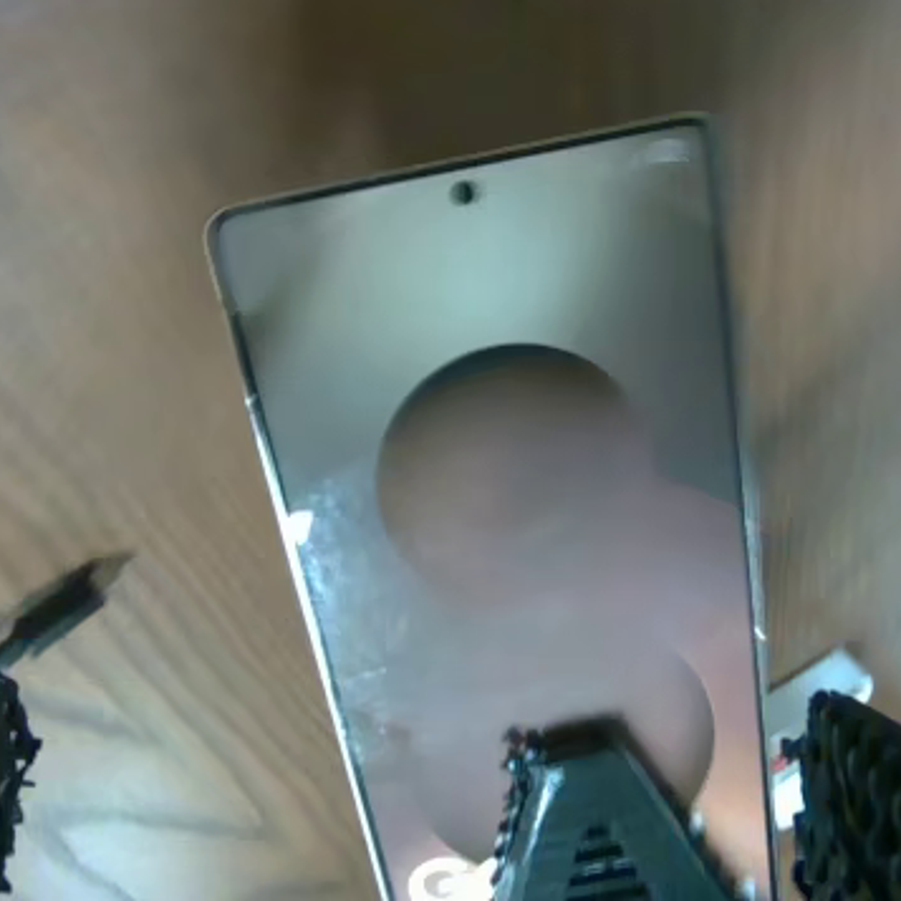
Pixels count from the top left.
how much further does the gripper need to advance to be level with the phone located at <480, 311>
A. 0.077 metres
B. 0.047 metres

B.

